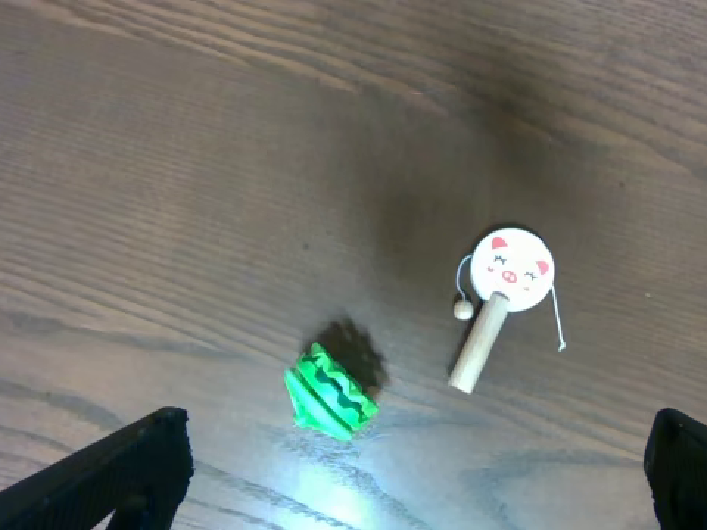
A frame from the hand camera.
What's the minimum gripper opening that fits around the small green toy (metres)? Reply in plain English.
Side to side, the width of the small green toy is about 0.047 m.
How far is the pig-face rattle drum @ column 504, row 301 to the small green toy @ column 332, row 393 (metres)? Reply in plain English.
The direct distance between the pig-face rattle drum and the small green toy works out to 0.112 m.
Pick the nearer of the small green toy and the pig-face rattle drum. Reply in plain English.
Depth-wise, of the small green toy and the pig-face rattle drum, the nearer is the small green toy.
